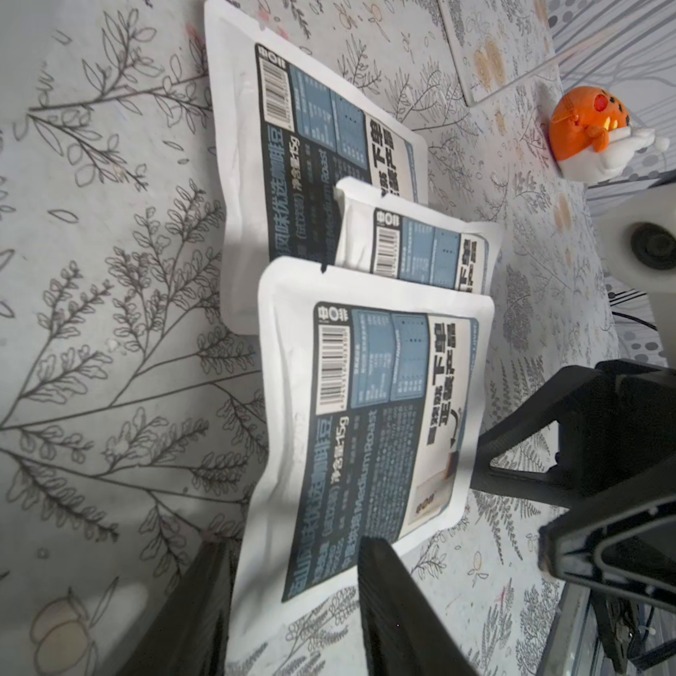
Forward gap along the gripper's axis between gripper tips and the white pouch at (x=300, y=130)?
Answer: Approx. 85mm
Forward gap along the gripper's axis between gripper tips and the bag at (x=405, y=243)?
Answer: Approx. 65mm
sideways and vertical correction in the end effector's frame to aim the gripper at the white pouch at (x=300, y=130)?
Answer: Right: 4mm / up: 89mm
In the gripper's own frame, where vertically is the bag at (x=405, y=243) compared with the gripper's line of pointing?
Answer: Up: 58mm
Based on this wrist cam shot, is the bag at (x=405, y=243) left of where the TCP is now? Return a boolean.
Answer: False
